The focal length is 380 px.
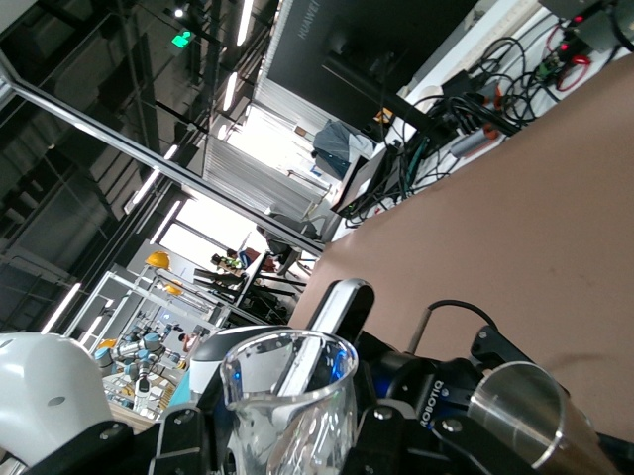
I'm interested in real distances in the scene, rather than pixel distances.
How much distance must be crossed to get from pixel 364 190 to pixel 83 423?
920mm

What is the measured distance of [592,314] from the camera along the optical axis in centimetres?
32.5

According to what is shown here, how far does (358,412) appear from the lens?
0.129 metres

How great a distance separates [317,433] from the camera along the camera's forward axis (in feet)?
0.472

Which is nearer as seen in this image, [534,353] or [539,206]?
[534,353]

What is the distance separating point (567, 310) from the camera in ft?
1.144

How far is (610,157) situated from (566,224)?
0.080 metres

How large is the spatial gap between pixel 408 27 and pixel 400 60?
0.082 m

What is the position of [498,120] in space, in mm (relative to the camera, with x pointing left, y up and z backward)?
(-290, 193, -617)

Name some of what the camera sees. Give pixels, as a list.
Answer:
- glass cup [289,397]

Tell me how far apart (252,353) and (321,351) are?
1.23 inches

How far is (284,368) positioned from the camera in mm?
177

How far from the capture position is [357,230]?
3.732 ft

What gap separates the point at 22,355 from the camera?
384 millimetres

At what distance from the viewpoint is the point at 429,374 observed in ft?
0.935

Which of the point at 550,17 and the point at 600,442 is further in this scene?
the point at 550,17

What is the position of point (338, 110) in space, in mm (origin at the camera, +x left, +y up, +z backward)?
(-53, 361, -1072)

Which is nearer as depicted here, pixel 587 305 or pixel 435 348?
pixel 587 305
